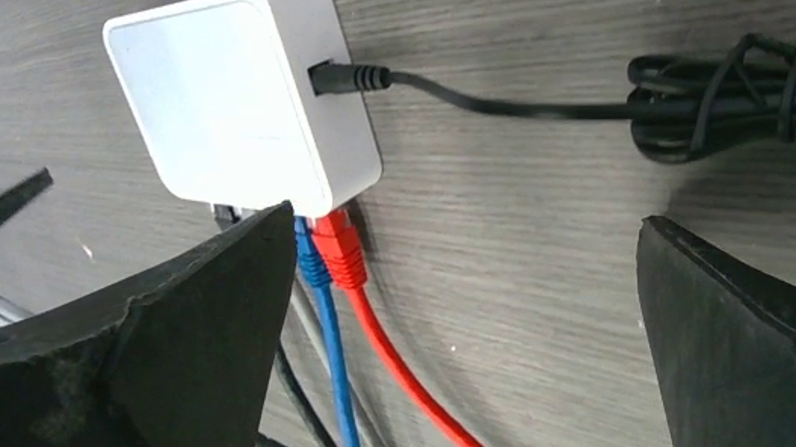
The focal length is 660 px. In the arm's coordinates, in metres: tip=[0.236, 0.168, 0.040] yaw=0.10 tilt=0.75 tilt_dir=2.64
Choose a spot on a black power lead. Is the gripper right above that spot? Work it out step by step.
Black power lead: pixel (351, 79)
Where the gripper would land: (530, 175)
Gap right in the image ~ -0.046 m
Gap up in the image ~ 0.021 m
Image right, in the arm's axes = (cos(yaw), sin(yaw)) = (cos(0.10), sin(0.10)) = (0.995, 0.100)
Image up, in the arm's axes = (-sin(yaw), cos(yaw)) = (-0.100, 0.995)
Move = gap right * image right + gap up * image up = -0.046 * (0.995, 0.100) + 0.021 * (-0.100, 0.995) = (-0.048, 0.016) m
New position = tip + move = (0.236, 0.168) + (-0.048, 0.016) = (0.188, 0.184) m
Length of the move = sqrt((-0.048)**2 + 0.016**2) = 0.051 m
Lined up (within 0.02 m)? 0.051 >= 0.02, so no
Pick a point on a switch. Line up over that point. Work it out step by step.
Switch: pixel (234, 92)
Where the gripper would land: (530, 175)
Gap right in the image ~ -0.089 m
Gap up in the image ~ 0.009 m
Image right, in the arm's axes = (cos(yaw), sin(yaw)) = (cos(0.10), sin(0.10)) = (0.995, 0.100)
Image up, in the arm's axes = (-sin(yaw), cos(yaw)) = (-0.100, 0.995)
Move = gap right * image right + gap up * image up = -0.089 * (0.995, 0.100) + 0.009 * (-0.100, 0.995) = (-0.089, 0.000) m
New position = tip + move = (0.236, 0.168) + (-0.089, 0.000) = (0.147, 0.168) m
Length of the move = sqrt((-0.089)**2 + 0.000**2) = 0.089 m
Lined up before moving (within 0.02 m)? 0.089 >= 0.02, so no
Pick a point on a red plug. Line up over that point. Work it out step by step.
Red plug: pixel (345, 243)
Where the gripper would land: (530, 175)
Gap right in the image ~ -0.060 m
Gap up in the image ~ -0.041 m
Image right, in the arm's axes = (cos(yaw), sin(yaw)) = (cos(0.10), sin(0.10)) = (0.995, 0.100)
Image up, in the arm's axes = (-sin(yaw), cos(yaw)) = (-0.100, 0.995)
Move = gap right * image right + gap up * image up = -0.060 * (0.995, 0.100) + (-0.041) * (-0.100, 0.995) = (-0.056, -0.047) m
New position = tip + move = (0.236, 0.168) + (-0.056, -0.047) = (0.180, 0.121) m
Length of the move = sqrt((-0.056)**2 + (-0.047)**2) = 0.073 m
Lined up before moving (within 0.02 m)? 0.073 >= 0.02, so no
